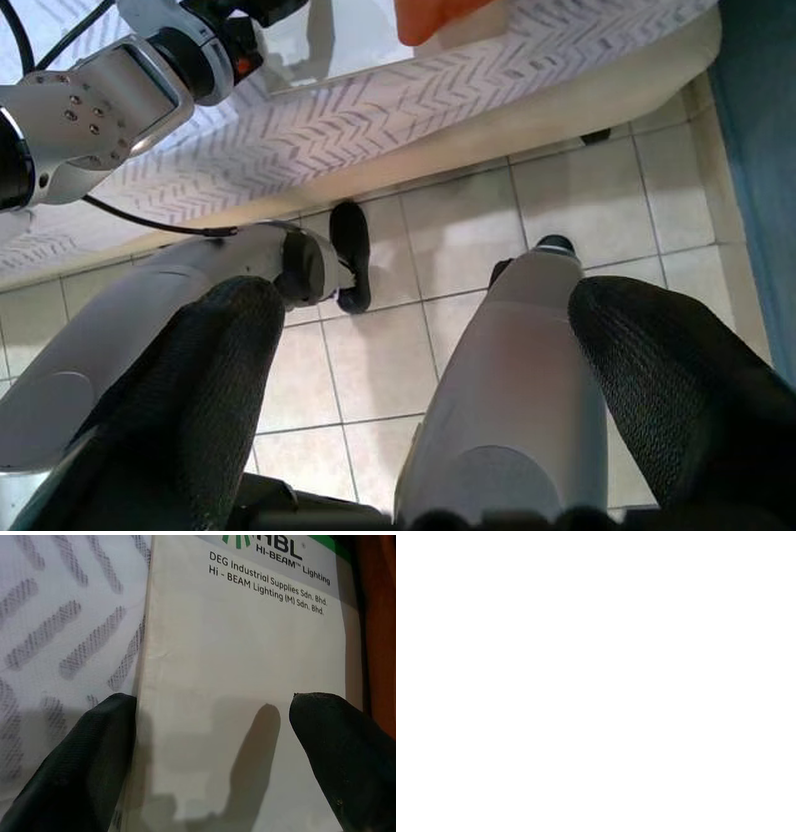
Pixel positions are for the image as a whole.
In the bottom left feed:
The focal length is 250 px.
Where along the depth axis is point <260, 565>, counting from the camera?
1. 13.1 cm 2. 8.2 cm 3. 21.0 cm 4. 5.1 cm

1. 13.1 cm

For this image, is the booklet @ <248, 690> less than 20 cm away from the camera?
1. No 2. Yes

2. Yes

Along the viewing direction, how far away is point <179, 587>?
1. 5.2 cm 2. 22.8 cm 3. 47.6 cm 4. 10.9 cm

4. 10.9 cm

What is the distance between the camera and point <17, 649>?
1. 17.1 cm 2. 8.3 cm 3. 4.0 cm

2. 8.3 cm

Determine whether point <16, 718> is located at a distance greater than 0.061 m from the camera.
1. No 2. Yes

2. Yes

